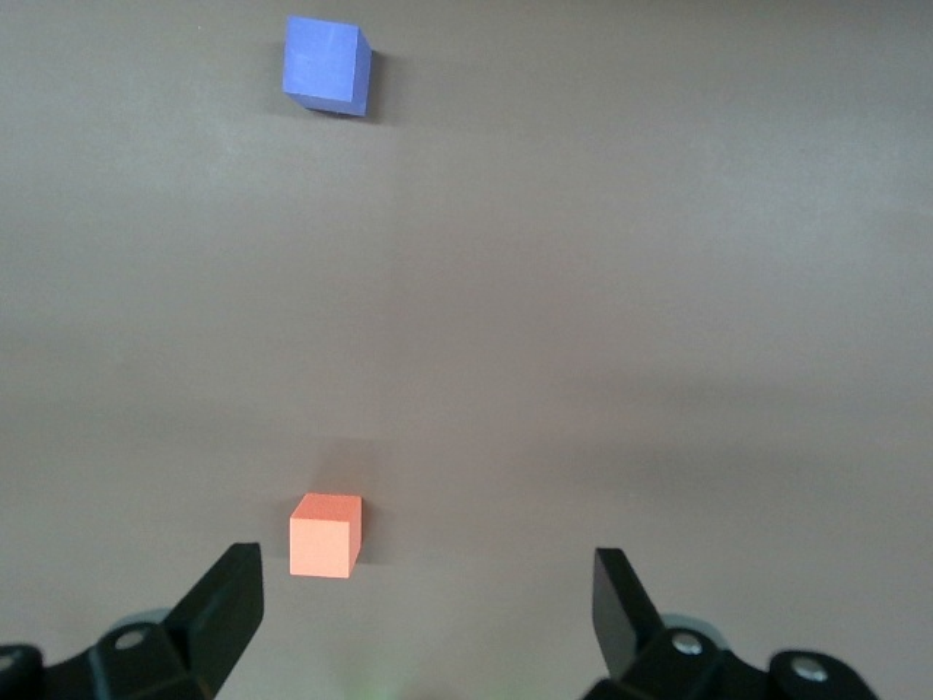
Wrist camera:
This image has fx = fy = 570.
To grasp the orange block at (x=325, y=537), the gripper must open about 0.075 meters.
Looking at the orange block at (x=325, y=537) and the purple block at (x=325, y=66), the camera sits closer to the purple block.
The distance separating the orange block at (x=325, y=537) and the purple block at (x=325, y=66) is roughly 0.434 meters.
